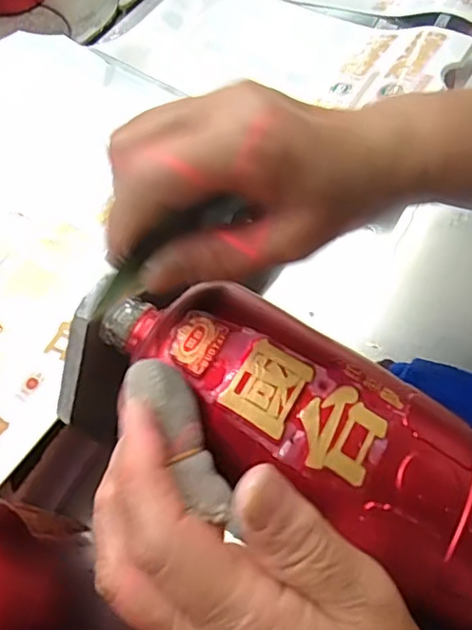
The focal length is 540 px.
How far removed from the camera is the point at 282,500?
0.180 metres

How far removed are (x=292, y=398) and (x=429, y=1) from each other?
1.506 feet

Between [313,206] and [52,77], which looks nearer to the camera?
[313,206]

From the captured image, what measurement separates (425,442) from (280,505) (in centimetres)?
7.0

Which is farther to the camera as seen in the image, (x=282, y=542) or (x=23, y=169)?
(x=23, y=169)

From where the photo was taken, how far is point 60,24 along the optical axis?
54.2 cm

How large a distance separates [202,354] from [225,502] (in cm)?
5.2

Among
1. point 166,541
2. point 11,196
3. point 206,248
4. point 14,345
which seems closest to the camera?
point 166,541

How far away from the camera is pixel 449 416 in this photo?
9.43 inches

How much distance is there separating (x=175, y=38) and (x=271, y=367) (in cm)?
42.0

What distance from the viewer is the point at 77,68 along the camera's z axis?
17.42 inches

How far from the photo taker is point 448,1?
0.457 m

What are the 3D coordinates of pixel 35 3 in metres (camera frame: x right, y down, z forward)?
(-0.217, -0.338, 0.566)

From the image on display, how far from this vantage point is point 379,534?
0.216m

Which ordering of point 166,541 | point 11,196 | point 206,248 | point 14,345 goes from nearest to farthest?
1. point 166,541
2. point 206,248
3. point 14,345
4. point 11,196

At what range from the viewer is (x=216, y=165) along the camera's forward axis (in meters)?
0.172

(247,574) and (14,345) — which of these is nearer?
(247,574)

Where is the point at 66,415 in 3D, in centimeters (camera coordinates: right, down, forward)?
(-7.9, 4.5, 28.3)

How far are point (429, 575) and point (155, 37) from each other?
0.490 metres

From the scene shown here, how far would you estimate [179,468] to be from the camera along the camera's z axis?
0.201 meters

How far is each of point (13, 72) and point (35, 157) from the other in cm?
8.8

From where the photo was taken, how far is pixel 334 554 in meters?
0.183

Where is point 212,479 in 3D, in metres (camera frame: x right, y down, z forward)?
(-0.007, 0.055, 0.203)
